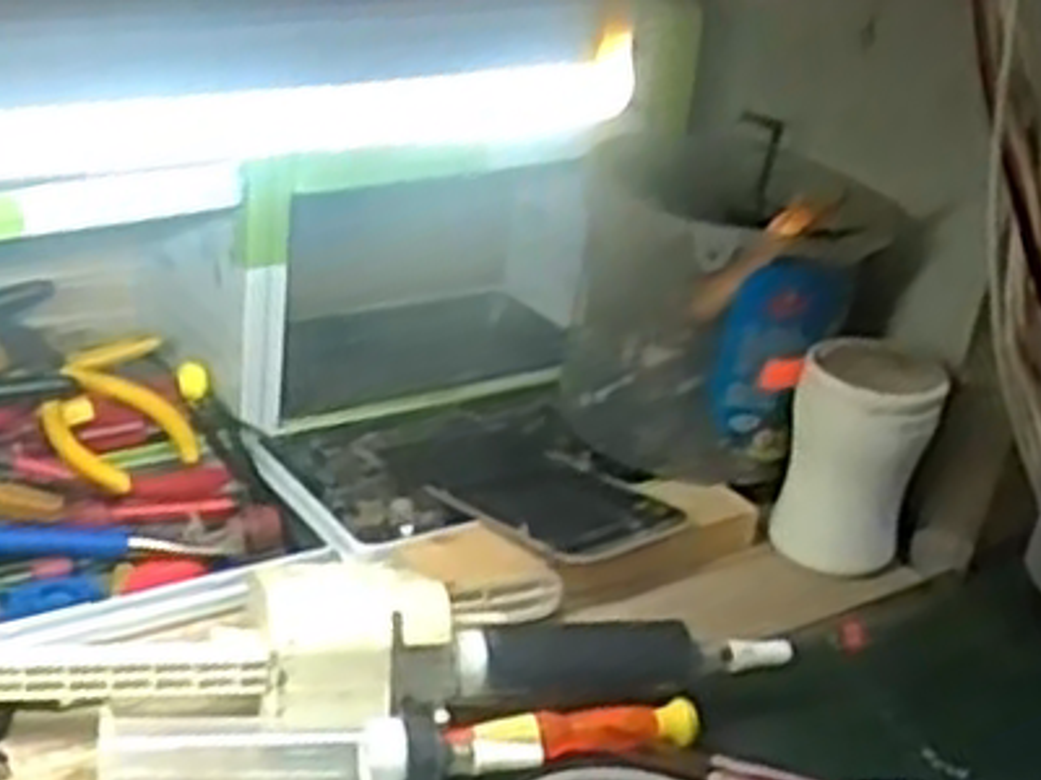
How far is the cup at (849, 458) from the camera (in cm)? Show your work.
Edge pixels: (889, 341), (812, 570)
Physical size ≈ 9.7 cm
Apparent size = √((889 - 812)² + (570 - 341)²) = 242 px
Focal length ≈ 1660 px
Depth = focal length · physical size / apparent size = 1660 · 9.7 / 242 = 66.5 cm
